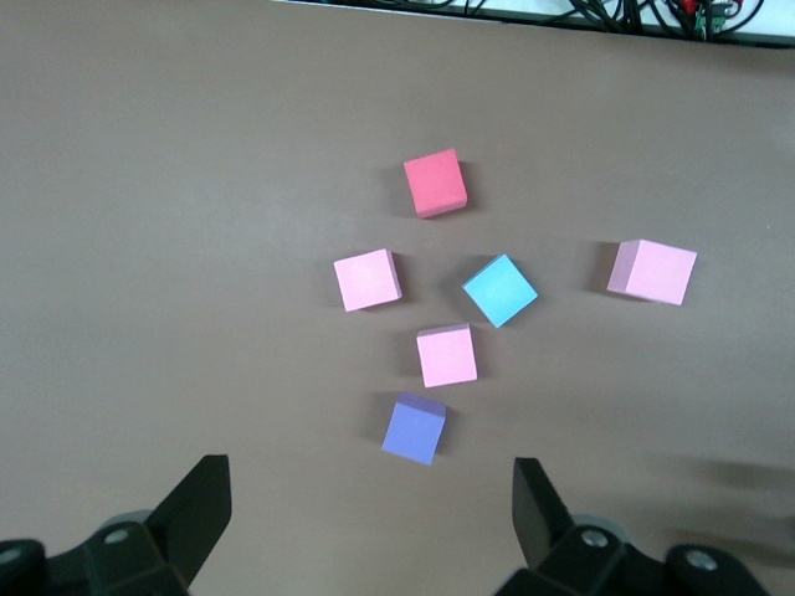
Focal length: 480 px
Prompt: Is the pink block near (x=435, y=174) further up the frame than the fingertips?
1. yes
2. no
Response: 1

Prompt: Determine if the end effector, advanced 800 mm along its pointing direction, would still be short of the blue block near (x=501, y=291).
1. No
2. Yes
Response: 1

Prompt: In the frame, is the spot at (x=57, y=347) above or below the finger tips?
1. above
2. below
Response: 1

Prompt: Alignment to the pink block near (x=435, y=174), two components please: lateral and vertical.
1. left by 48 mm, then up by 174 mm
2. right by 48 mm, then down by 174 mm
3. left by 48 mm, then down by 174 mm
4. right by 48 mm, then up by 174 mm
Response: 4

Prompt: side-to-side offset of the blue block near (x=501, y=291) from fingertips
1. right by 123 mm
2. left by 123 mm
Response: 1

